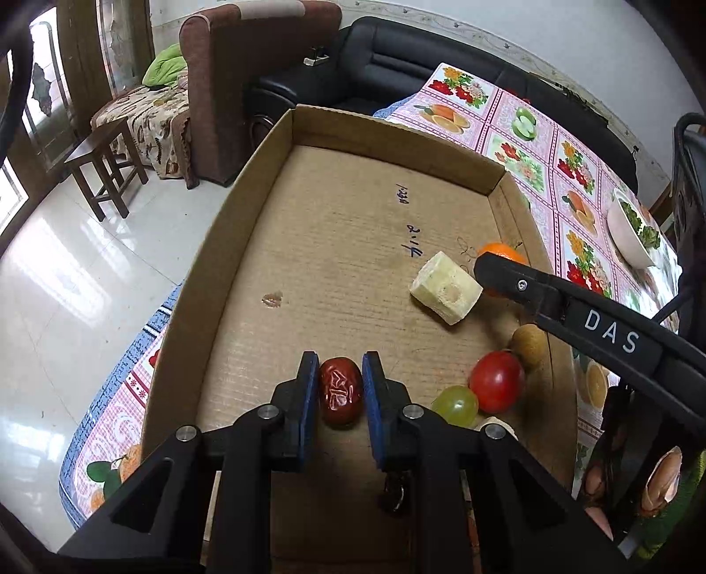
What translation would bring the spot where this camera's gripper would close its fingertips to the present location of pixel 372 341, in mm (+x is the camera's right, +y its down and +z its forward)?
(17, -8, 10)

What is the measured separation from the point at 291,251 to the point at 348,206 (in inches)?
2.18

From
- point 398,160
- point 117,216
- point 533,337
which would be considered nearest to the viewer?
point 533,337

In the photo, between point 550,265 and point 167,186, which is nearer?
point 550,265

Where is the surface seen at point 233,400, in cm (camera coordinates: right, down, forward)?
(-5.1, 5.3, 11.6)

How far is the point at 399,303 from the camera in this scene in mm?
154

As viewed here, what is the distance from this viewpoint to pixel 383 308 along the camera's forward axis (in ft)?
0.495

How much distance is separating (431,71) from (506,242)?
1314 mm

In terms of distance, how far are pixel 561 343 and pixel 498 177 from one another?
0.164 metres

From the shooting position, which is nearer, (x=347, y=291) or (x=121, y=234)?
(x=347, y=291)

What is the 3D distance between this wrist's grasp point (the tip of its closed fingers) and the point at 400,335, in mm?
37

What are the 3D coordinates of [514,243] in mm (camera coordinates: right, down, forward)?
(142, -37, 187)

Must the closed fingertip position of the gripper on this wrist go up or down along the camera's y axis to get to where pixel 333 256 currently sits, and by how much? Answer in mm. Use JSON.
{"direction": "up", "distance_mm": 55}

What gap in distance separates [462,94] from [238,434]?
0.494 m

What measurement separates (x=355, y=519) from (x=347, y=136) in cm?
26.5

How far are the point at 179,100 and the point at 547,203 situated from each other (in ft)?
5.640

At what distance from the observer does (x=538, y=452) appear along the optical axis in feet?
0.363

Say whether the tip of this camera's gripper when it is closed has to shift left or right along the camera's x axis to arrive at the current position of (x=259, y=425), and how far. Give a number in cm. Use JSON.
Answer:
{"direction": "left", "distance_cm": 2.3}

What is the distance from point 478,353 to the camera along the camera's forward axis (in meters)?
0.145

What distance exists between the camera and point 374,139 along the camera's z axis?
207mm

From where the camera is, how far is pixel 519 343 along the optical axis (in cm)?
13.8

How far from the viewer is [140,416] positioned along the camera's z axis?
10.3cm

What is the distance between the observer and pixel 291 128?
0.652ft

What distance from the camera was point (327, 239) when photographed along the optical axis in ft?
0.554

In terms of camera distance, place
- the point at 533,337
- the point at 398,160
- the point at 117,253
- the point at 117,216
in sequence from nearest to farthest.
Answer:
the point at 533,337 < the point at 398,160 < the point at 117,253 < the point at 117,216

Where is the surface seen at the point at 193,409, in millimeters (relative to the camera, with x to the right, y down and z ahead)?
(-69, 57, 106)

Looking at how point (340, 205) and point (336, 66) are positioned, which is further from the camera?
point (336, 66)
